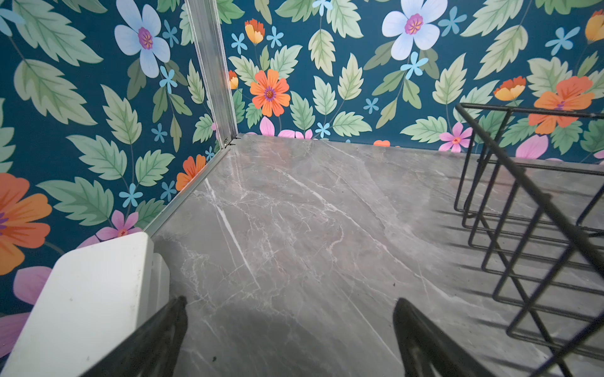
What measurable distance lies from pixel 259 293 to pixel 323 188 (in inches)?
6.58

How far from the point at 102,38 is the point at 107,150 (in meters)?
0.125

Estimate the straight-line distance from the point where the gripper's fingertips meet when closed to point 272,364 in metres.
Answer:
0.096

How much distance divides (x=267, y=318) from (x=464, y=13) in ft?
1.521

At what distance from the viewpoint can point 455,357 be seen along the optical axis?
6.1cm

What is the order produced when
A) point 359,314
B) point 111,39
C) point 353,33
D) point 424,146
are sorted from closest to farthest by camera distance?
point 359,314
point 111,39
point 353,33
point 424,146

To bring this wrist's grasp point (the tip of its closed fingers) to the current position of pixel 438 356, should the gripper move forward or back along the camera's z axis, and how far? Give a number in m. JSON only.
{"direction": "back", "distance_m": 0.028}

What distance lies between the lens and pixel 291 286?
202mm

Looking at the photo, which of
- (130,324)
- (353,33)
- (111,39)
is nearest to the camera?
(130,324)

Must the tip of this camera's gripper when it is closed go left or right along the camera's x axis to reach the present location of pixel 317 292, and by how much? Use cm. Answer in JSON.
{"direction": "right", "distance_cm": 2.6}

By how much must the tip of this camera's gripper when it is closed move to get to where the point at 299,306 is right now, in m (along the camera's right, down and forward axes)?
(0.010, 0.046, 0.094)

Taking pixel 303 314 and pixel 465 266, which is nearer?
pixel 303 314

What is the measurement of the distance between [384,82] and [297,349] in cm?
40.6

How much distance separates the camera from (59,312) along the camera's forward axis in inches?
5.42

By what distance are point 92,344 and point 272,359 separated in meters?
0.116

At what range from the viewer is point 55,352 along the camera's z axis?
12.1 centimetres

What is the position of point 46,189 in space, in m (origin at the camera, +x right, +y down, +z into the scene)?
(-0.253, -0.002, 0.218)

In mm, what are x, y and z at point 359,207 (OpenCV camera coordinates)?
(93, 21, 280)

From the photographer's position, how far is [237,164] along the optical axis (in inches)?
14.58

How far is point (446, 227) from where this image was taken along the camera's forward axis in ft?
0.820

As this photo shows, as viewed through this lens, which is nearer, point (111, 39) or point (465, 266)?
point (465, 266)

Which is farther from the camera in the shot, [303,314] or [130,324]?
[303,314]

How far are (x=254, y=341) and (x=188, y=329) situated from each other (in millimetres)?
57

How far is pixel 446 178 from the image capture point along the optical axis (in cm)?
32.1

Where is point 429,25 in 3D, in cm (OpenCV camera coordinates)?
(21.7, -24.1, 32.6)

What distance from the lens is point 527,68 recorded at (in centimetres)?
32.7

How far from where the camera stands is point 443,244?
0.233m
